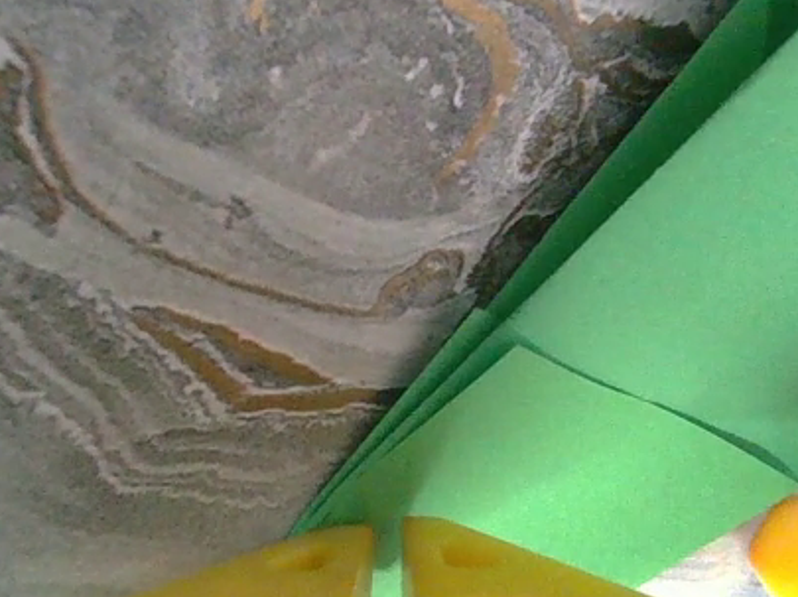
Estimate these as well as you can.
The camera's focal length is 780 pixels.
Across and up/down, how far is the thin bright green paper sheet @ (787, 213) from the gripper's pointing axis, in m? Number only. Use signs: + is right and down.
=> [0.052, -0.036]
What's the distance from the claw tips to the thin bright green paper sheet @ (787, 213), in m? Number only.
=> 0.067
